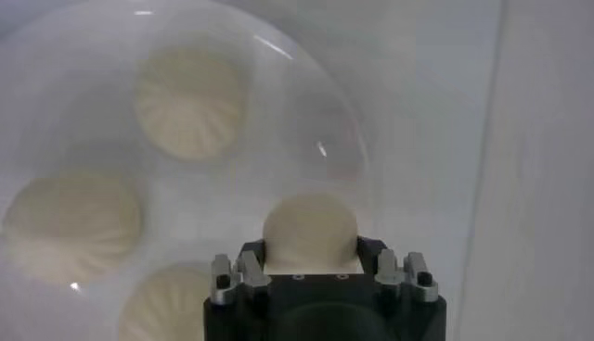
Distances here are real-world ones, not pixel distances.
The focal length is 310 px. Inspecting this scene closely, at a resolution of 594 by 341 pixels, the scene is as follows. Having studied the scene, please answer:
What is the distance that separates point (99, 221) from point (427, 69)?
342 millimetres

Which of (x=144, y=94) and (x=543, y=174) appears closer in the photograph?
(x=144, y=94)

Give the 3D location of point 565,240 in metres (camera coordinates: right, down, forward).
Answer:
(0.300, 0.075, 0.345)

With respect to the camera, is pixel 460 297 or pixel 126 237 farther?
pixel 460 297

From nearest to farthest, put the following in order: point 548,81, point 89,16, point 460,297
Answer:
point 89,16 < point 548,81 < point 460,297

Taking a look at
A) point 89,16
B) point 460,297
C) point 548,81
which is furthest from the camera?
point 460,297

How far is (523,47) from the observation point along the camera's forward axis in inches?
12.75

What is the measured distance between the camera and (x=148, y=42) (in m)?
0.233

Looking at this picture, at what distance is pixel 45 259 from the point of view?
0.226 meters

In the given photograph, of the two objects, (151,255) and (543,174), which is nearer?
(151,255)

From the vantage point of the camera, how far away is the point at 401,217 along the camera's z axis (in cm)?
33.4

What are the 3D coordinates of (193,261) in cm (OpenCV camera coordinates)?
(-9.1, 7.5, 26.2)

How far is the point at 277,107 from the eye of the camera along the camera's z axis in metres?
0.272

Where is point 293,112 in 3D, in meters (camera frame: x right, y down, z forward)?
(-0.006, -0.055, 0.277)

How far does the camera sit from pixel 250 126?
26.9 cm

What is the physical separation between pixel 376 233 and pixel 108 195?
24.8 centimetres

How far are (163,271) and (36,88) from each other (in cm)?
16.3

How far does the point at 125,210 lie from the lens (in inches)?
9.55

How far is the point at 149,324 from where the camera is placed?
0.249m

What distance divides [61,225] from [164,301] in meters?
0.097

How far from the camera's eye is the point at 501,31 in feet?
1.106

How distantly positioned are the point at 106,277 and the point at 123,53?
17.5 centimetres

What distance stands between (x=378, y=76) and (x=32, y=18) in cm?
28.6
